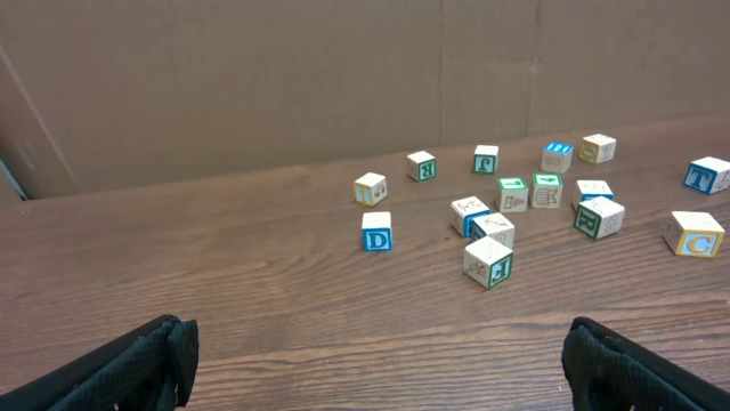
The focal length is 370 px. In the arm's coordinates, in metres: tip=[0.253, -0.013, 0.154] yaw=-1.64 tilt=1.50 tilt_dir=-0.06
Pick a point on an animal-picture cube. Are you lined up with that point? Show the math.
Animal-picture cube: at (599, 215)
Spot straight below the gripper: below the picture
Error right in the picture ≈ 0.218 m
Error up in the picture ≈ 0.243 m
Picture right, in the arm's axes = (cos(yaw), sin(yaw)) = (cos(-1.64), sin(-1.64)) = (-0.069, -0.998)
Picture up, in the arm's axes = (-sin(yaw), cos(yaw)) = (0.998, -0.069)
Move = error right * picture right + error up * picture up = 0.218 * (-0.069, -0.998) + 0.243 * (0.998, -0.069) = (0.227, -0.234) m
Target = tip + move = (0.253, -0.013) + (0.227, -0.234) = (0.480, -0.247) m
Distance to move = sqrt(0.227^2 + (-0.234)^2) = 0.326 m
Lined up (within 0.02 m)? 0.326 >= 0.02, so no
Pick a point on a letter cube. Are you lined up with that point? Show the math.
Letter cube: at (692, 233)
Spot straight below the gripper: below the picture
Error right in the picture ≈ 0.280 m
Error up in the picture ≈ 0.206 m
Picture right, in the arm's axes = (cos(yaw), sin(yaw)) = (cos(-1.64), sin(-1.64)) = (-0.069, -0.998)
Picture up, in the arm's axes = (-sin(yaw), cos(yaw)) = (0.998, -0.069)
Move = error right * picture right + error up * picture up = 0.280 * (-0.069, -0.998) + 0.206 * (0.998, -0.069) = (0.186, -0.294) m
Target = tip + move = (0.253, -0.013) + (0.186, -0.294) = (0.439, -0.307) m
Distance to move = sqrt(0.186^2 + (-0.294)^2) = 0.348 m
Lined up (within 0.02 m)? 0.348 >= 0.02, so no
